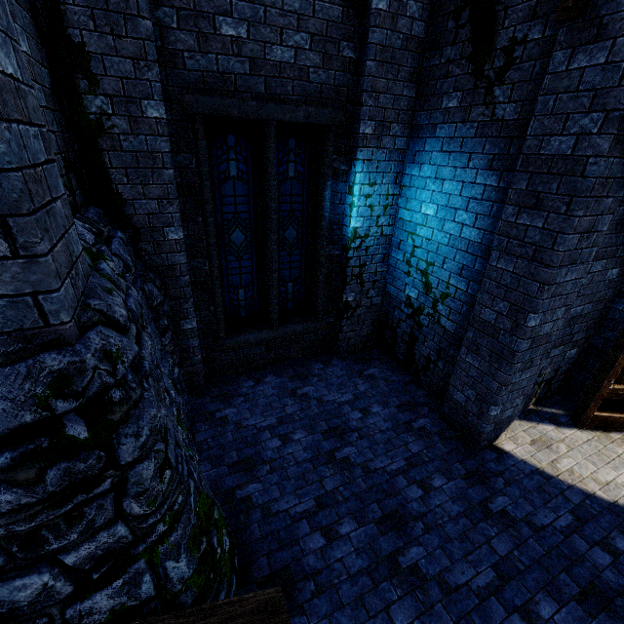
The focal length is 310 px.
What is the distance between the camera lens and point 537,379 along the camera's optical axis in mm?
5422

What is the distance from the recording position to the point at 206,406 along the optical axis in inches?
216

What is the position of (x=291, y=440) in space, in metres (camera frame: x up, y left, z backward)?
(-2.02, 0.33, -4.93)

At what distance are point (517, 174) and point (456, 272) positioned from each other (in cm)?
167

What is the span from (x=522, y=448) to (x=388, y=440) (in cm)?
212

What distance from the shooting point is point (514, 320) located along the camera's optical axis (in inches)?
157

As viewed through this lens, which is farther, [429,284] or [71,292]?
[429,284]

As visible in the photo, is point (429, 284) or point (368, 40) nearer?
point (368, 40)

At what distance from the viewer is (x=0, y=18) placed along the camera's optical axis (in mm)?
1461

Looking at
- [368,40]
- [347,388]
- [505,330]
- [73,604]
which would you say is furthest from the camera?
[347,388]

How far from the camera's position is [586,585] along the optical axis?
3408 mm

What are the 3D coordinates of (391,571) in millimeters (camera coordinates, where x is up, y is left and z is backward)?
(-2864, -876, -3439)

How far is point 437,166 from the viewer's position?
5035mm

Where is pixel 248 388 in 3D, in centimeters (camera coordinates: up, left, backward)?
(-145, 121, -593)

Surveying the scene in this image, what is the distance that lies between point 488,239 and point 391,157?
219 cm

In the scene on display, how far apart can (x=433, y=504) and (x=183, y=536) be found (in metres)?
3.20

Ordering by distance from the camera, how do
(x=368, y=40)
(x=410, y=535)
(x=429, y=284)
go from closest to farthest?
(x=410, y=535) < (x=368, y=40) < (x=429, y=284)

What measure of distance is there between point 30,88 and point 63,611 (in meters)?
3.11

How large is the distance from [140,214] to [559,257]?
16.8 ft

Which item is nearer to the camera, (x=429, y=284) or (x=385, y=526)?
(x=385, y=526)

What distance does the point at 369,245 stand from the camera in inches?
235

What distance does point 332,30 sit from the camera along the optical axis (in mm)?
4422

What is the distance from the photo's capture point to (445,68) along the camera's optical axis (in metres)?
4.63
